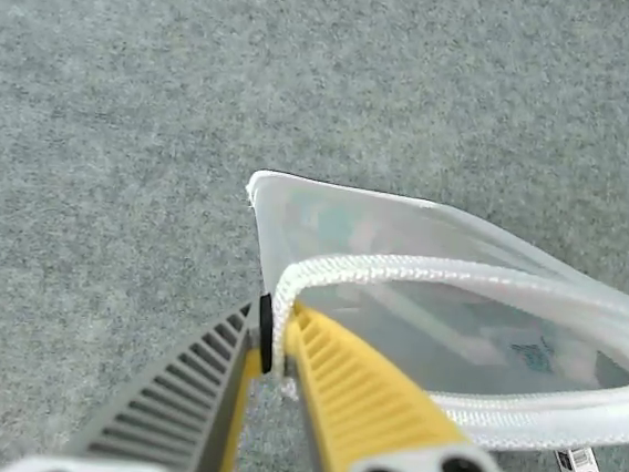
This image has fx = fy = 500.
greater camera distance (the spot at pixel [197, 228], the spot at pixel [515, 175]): The spot at pixel [515, 175]
